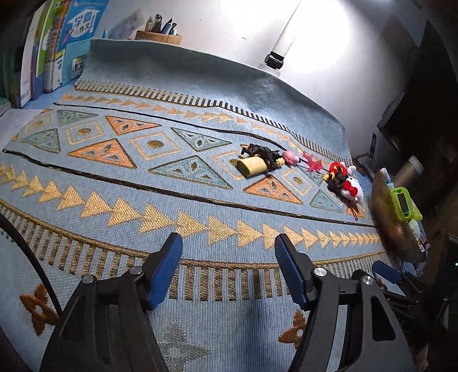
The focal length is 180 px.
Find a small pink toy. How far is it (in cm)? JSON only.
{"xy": [290, 158], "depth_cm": 25.7}
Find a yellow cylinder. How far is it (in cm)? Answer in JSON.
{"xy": [252, 166], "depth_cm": 20.2}
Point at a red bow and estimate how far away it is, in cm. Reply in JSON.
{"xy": [347, 186], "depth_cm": 25.2}
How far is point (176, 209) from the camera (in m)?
0.142
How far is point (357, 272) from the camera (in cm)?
15.2
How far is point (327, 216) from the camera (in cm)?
21.8
